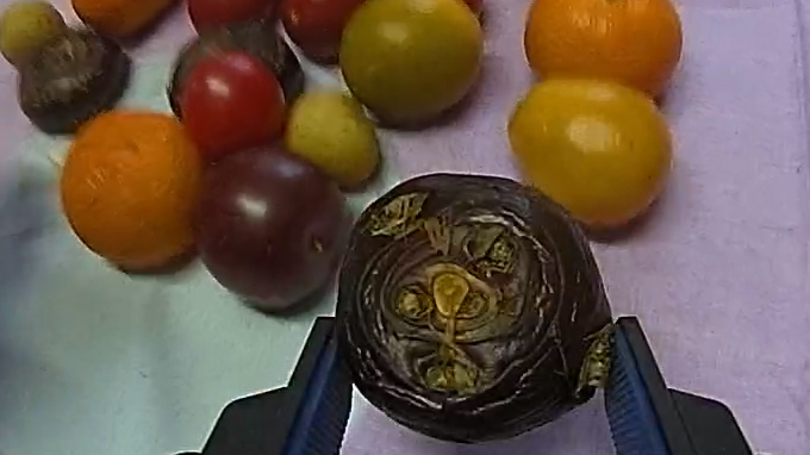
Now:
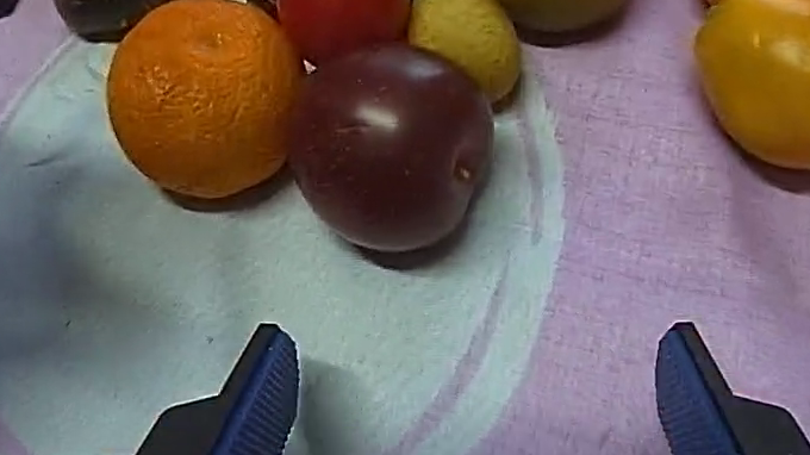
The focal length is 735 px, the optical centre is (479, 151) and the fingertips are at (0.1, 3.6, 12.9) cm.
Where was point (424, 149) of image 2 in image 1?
[284, 230]
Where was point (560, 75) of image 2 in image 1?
[411, 156]
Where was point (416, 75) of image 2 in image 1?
[282, 173]
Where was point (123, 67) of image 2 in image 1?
[68, 169]
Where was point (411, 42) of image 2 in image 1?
[285, 142]
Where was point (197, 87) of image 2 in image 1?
[122, 185]
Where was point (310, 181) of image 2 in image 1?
[208, 255]
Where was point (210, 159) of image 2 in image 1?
[135, 239]
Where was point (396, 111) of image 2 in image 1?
[265, 202]
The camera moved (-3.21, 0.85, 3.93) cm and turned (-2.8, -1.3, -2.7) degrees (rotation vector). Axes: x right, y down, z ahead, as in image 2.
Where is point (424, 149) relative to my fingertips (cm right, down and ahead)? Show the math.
Match in image 1: (284, 230)
Lens distortion: small
Without the rotation = (284, 230) rotated by (2.8, 1.3, 2.7) degrees = (300, 185)
Disparity in x = 300 − 424 = -124 px
Pixels from centre = 300 − 479 = -179 px
Depth = (focal length × move right − pixels from centre × move ahead) / disparity = (735 × (-3.21) − (-179) × 3.93) / (-124) = (-2359.35 − (-703.47)) / (-124) = -1655.88 / (-124) = 13.4 cm
Right of the camera = (x − centre x) × depth / focal length = (424 − 479) × 13.4 / 735 = -1.0 cm
Down from the camera = (y − centre y) × depth / focal length = (149 − 151) × 13.4 / 735 = 0.0 cm
From the fingertips = (right, down, depth) − fingertips = (-1.0, 0.0, 13.4) − (0.1, 3.6, 12.9) = (-1.1, -3.6, 0.5) cm
Between the fingers? no
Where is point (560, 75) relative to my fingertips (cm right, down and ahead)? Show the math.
Match in image 1: (411, 156)
Lens distortion: small
Without the rotation = (411, 156) rotated by (2.8, 1.3, 2.7) degrees = (428, 117)
Disparity in x = 428 − 560 = -132 px
Pixels from centre = 428 − 479 = -51 px
Depth = (focal length × move right − pixels from centre × move ahead) / disparity = (735 × (-3.21) − (-51) × 3.93) / (-132) = (-2359.35 − (-200.43)) / (-132) = -2158.92 / (-132) = 16.4 cm
Right of the camera = (x − centre x) × depth / focal length = (560 − 479) × 16.4 / 735 = 1.8 cm
Down from the camera = (y − centre y) × depth / focal length = (75 − 151) × 16.4 / 735 = -1.7 cm
From the fingertips = (right, down, depth) − fingertips = (1.8, -1.7, 16.4) − (0.1, 3.6, 12.9) = (1.7, -5.3, 3.5) cm
Between the fingers? no
